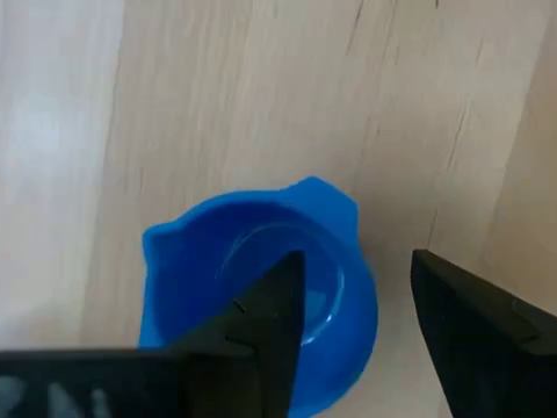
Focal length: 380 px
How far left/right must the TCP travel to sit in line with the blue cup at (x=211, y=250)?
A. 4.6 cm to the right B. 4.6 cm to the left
B. 4.6 cm to the left
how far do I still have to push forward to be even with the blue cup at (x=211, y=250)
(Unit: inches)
0.3 in.
